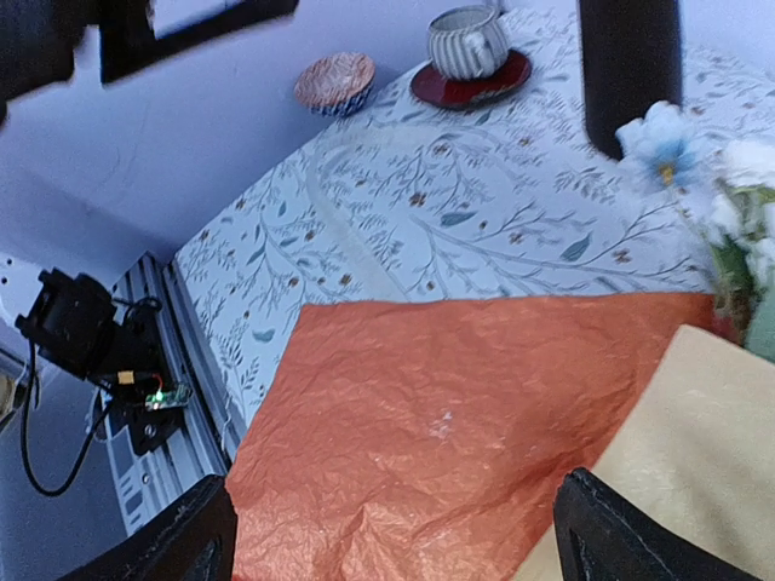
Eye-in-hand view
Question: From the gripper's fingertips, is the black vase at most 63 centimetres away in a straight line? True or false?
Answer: True

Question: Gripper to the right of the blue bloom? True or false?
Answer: False

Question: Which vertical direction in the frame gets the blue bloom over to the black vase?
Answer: Up

